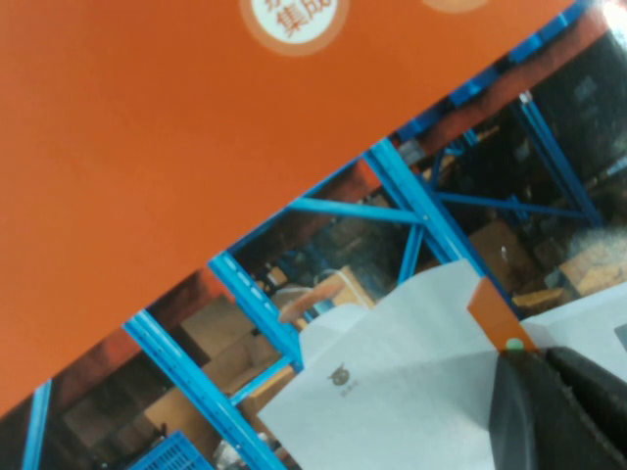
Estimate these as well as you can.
Query: depth from camera for the point at x=414, y=303
Report lengths in inches. Answer in JSON.
Result: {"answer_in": 4.0}
Query: Length of the straight line joining the point at x=324, y=380 and the point at x=414, y=303? Report lengths in inches. Answer in JSON.
Result: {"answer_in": 0.8}
Query: What depth would a depth sensor at the camera report for the point at x=539, y=393? Report lengths in inches. Answer in JSON.
Result: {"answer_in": 3.6}
Query: depth of the point at x=306, y=361
Report lengths in inches. Answer in JSON.
Result: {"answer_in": 3.9}
Query: How much distance separates the camera from the point at x=324, y=380? Report lengths in inches. Answer in JSON.
Result: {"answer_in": 4.0}
Query: What's the z-distance of the point at x=373, y=424 from the camera? Report lengths in inches. Answer in JSON.
Result: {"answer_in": 4.1}
Query: Check whether the distance from the camera to the point at x=521, y=338 is below 7 inches. Answer in JSON.
Result: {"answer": true}
